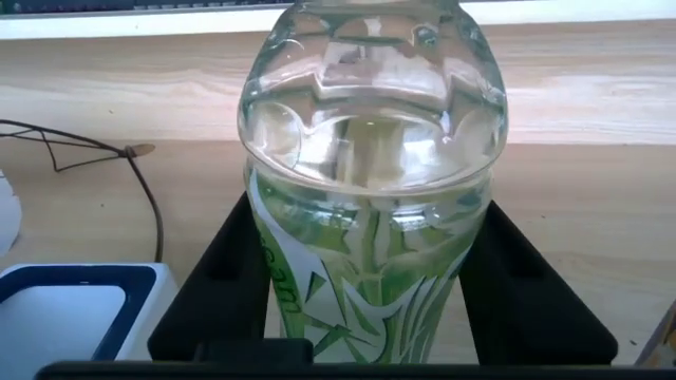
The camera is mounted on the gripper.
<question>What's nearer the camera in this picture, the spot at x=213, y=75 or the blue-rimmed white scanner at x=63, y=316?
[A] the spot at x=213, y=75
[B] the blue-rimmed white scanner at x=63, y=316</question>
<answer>B</answer>
